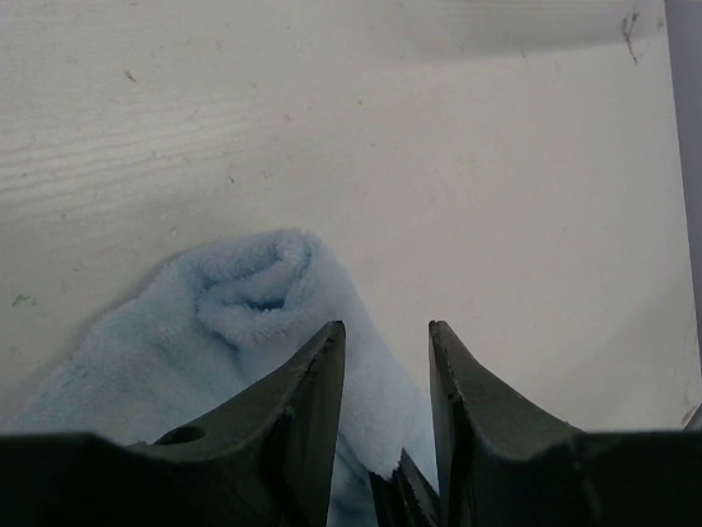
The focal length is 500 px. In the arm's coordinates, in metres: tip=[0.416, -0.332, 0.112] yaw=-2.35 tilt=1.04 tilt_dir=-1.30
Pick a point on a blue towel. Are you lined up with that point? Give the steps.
Blue towel: at (233, 307)
Going straight down, the gripper lands at: (252, 298)
Gap right in the picture ≈ -0.021 m
Gap up in the picture ≈ 0.001 m
Picture right, in the arm's axes = (cos(yaw), sin(yaw)) = (cos(-2.35), sin(-2.35)) = (-0.703, -0.711)
Picture up, in the arm's axes = (-sin(yaw), cos(yaw)) = (0.711, -0.703)
Move = gap right × picture right + gap up × picture up = -0.021 × (-0.703, -0.711) + 0.001 × (0.711, -0.703) = (0.015, 0.014) m
Goal = tip + move = (0.416, -0.332) + (0.015, 0.014) = (0.431, -0.318) m
Distance to move = √(0.015² + 0.014²) = 0.021 m
Lined up (within 0.02 m)? 0.021 ≥ 0.02, so no
